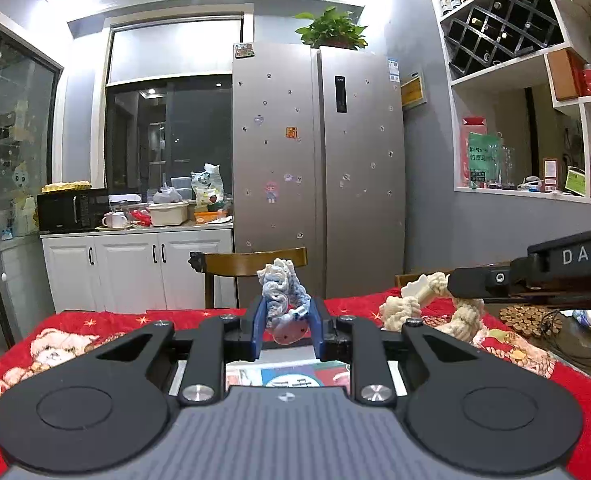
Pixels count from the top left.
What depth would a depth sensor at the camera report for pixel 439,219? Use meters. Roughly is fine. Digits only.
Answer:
1.4
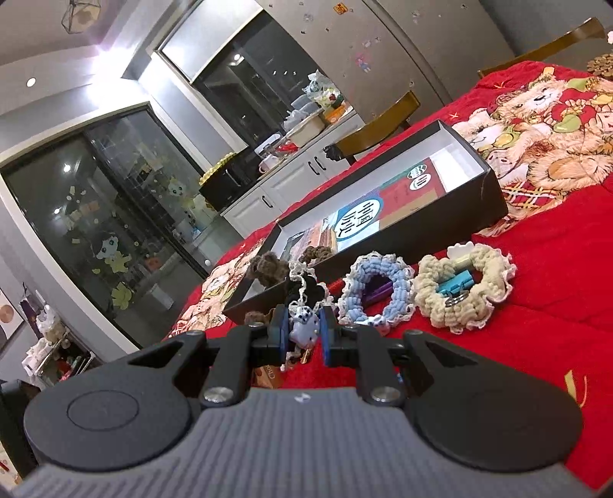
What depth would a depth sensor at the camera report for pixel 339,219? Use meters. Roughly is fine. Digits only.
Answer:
0.4
